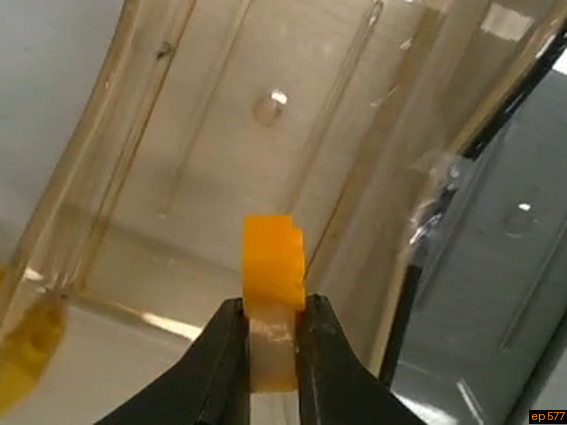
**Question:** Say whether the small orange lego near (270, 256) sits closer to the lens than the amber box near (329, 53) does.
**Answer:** yes

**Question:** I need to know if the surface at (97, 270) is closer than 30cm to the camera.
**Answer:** yes

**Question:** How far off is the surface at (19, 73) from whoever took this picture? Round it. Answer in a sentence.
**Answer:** The depth is 19cm.

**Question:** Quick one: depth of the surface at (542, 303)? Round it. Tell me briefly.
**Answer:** 22cm, roughly.

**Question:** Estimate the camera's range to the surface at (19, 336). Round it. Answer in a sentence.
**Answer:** The depth is 19cm.

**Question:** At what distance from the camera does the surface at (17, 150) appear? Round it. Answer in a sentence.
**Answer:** It's roughly 20cm from the lens.

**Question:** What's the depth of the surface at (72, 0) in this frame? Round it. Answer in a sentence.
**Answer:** I'd say 19cm.

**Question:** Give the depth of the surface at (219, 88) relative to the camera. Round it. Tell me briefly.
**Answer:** Somewhere near 20cm.

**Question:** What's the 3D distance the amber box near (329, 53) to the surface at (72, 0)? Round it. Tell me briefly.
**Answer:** Approximately 7cm.

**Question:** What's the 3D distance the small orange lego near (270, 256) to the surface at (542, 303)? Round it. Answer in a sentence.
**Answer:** My estimate is 12cm.

